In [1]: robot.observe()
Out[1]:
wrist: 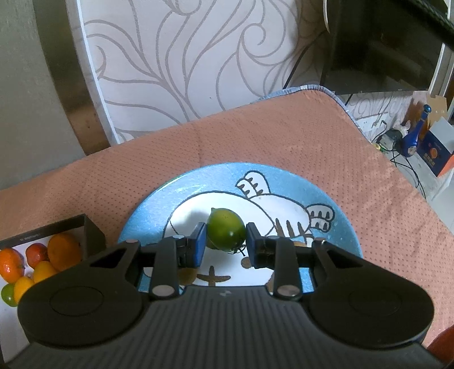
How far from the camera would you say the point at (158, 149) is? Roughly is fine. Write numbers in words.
two hundred eighty-five millimetres

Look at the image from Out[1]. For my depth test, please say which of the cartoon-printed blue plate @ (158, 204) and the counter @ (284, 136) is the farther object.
the counter

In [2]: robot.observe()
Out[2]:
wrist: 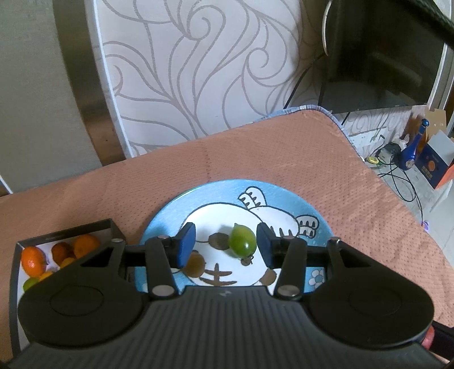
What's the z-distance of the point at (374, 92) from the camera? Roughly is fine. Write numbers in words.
four hundred ninety-eight millimetres

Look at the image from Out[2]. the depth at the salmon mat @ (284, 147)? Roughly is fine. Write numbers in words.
three hundred sixty-five millimetres

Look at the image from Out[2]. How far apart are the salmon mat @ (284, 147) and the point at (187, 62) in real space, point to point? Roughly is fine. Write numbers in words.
two hundred forty-nine millimetres

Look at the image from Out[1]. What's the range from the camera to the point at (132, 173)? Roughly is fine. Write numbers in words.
two hundred fifty-five millimetres

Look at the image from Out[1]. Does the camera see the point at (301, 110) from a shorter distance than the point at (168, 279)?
no

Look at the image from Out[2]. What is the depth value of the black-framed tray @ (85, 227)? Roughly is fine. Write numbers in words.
one hundred ninety-eight millimetres

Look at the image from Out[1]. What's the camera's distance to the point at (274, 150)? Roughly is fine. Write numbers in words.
two hundred eighty-one millimetres

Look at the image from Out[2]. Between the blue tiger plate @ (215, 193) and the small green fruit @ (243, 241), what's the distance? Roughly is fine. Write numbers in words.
seventy-five millimetres

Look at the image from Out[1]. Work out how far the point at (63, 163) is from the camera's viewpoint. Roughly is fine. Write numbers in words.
three hundred nineteen millimetres

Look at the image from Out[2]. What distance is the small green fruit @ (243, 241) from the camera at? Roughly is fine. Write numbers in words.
two hundred seven millimetres

